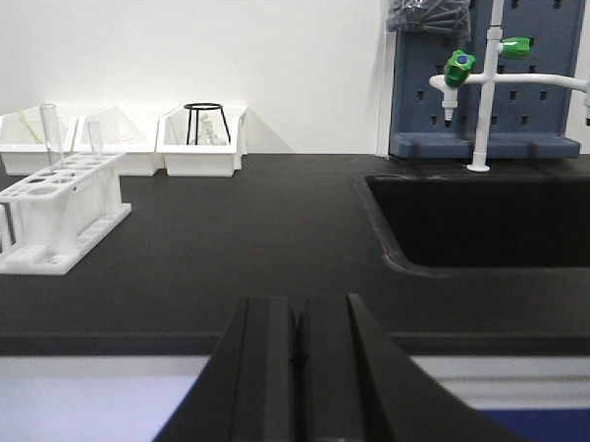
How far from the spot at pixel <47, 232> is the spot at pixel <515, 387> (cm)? It's about 56.1 centimeters.
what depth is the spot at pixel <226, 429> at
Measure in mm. It's roughly 75 millimeters from the lens.
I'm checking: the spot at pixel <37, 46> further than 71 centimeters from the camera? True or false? true
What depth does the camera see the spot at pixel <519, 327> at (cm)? I'd estimate 48.3 centimeters.
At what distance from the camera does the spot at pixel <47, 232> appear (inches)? The spot at pixel <47, 232> sits about 23.9 inches away.
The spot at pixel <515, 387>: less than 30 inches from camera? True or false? true
